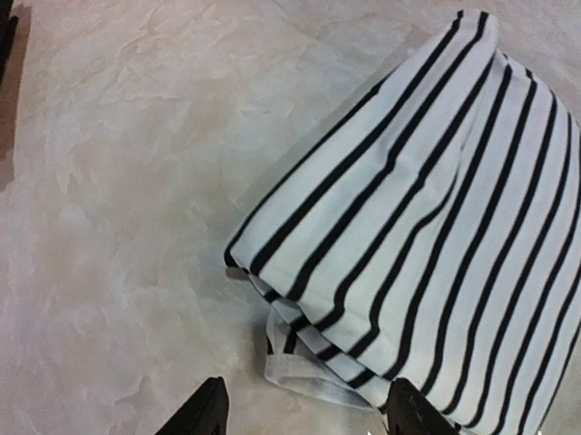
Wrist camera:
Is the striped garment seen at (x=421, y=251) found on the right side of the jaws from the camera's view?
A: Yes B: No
A: Yes
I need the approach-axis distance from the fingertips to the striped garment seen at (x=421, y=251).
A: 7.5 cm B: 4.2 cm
A: 7.5 cm
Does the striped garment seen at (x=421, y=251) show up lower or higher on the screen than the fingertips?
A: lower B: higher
B: higher
